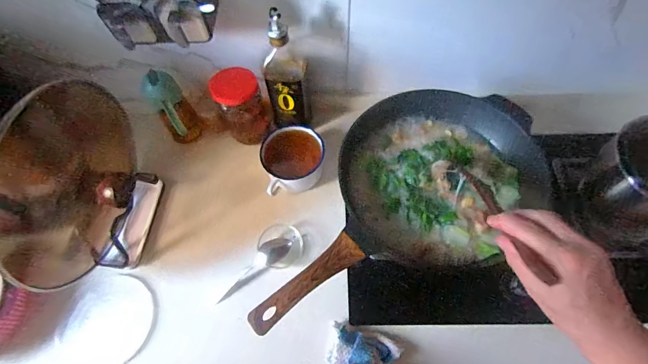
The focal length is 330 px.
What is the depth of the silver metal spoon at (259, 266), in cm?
67.3
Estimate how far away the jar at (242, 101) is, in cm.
72.3
